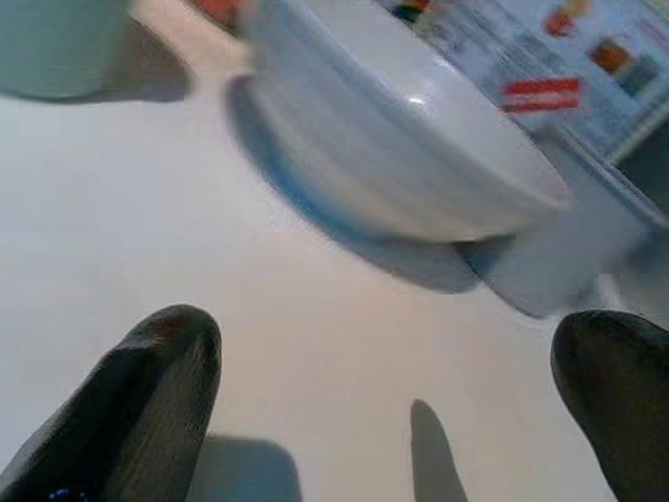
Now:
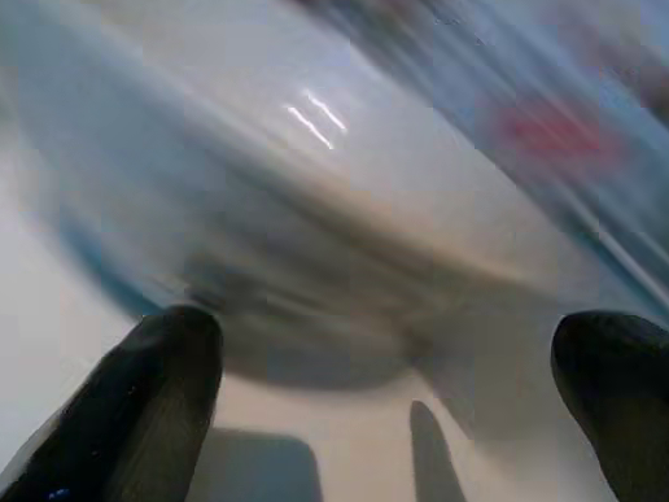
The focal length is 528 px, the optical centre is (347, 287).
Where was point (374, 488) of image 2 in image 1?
[433, 295]
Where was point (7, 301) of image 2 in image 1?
[217, 160]
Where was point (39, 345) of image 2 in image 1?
[240, 185]
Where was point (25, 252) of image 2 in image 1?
[216, 135]
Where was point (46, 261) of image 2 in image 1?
[228, 141]
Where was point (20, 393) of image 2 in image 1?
[241, 205]
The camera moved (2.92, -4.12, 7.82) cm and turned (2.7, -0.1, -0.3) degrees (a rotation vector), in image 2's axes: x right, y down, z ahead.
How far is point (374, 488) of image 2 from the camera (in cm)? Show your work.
In image 1: (433, 295)
Lens distortion: small
With the camera's turn undone = (433, 295) rotated by (-2.7, 0.1, 0.3) degrees = (434, 320)
Disparity in y = 320 − 488 = -168 px
Pixels from centre = 320 − 287 = 33 px
Depth = (focal length × move down − pixels from centre × move ahead) ÷ disparity = (528 × (-4.12) − 33 × 7.82) ÷ (-168) = (-2175.36 − 258.06) ÷ (-168) = -2433.42 ÷ (-168) = 14.5 cm
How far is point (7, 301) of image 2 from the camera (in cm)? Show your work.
In image 1: (217, 160)
Lens distortion: small
With the camera's turn undone = (217, 160) rotated by (-2.7, 0.1, 0.3) degrees = (220, 185)
Disparity in x = 220 − 7 = 213 px
Pixels from centre = 220 − 347 = -127 px
Depth = (focal length × move right − pixels from centre × move ahead) ÷ disparity = (528 × 2.92 − (-127) × 7.82) ÷ 213 = (1541.76 − (-993.14)) ÷ 213 = 2534.9 ÷ 213 = 11.9 cm
